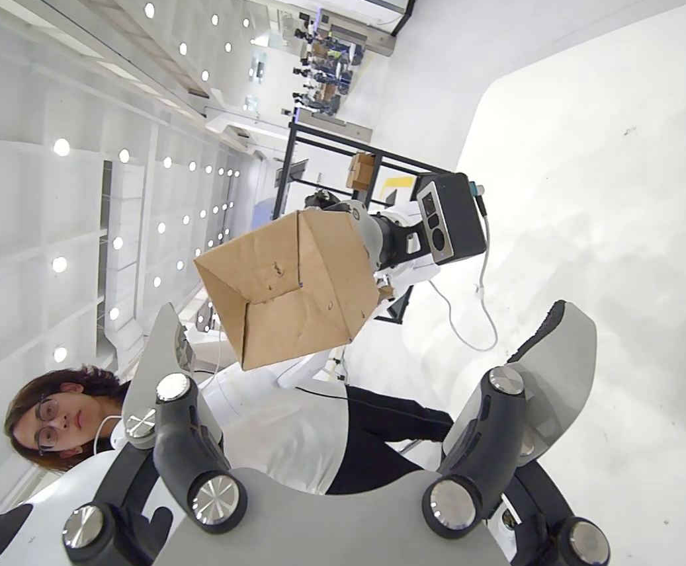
Q1. Say the depth of the carton located at x=294, y=289. Spell it out.
A1. nineteen centimetres

Q2. Along the viewing direction, how far away is the spot at pixel x=655, y=128? Spell it out.
A2. thirty centimetres

Q3. How far is the spot at pixel x=86, y=176 from me, looking through this camera? Spell it out.
A3. three hundred sixty-eight centimetres

Q4. Distance of the carton located at x=294, y=289 relative to the spot at pixel x=529, y=471? Spell it out.
A4. fourteen centimetres

